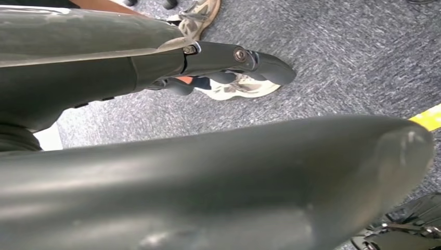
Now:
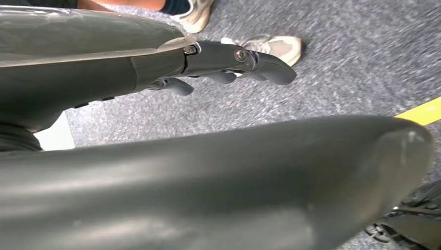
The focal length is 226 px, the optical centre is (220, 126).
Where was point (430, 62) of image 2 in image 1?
[402, 84]
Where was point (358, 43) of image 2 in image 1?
[336, 67]
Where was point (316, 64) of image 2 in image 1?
[300, 87]
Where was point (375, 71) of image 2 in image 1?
[354, 93]
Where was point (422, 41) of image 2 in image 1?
[393, 65]
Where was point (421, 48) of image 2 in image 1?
[393, 71]
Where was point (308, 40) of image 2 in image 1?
[291, 64]
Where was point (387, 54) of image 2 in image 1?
[363, 77]
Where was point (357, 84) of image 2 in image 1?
[339, 104]
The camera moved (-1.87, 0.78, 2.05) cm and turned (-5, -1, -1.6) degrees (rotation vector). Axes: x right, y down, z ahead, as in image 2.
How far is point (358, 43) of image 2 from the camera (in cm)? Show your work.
Same point in image 1: (336, 67)
Lens distortion: small
With the camera's turn undone = (336, 67) rotated by (5, 1, 1.6) degrees = (346, 48)
Shift in x = 346 − 358 = -12 px
Pixels from centre = 346 − 220 = 126 px
Depth = (focal length × move right − pixels from centre × move ahead) ÷ shift = (226 × (-1.87) − 126 × 2.05) ÷ (-12) = (-422.62 − 258.3) ÷ (-12) = -680.92 ÷ (-12) = 56.7 cm
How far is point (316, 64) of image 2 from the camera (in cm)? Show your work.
Same point in image 1: (300, 87)
Lens distortion: small
With the camera's turn undone = (300, 87) rotated by (5, 1, 1.6) degrees = (307, 68)
Shift in x = 307 − 316 = -9 px, too small to triangulate
Depth by eye ≈ 64.3 cm
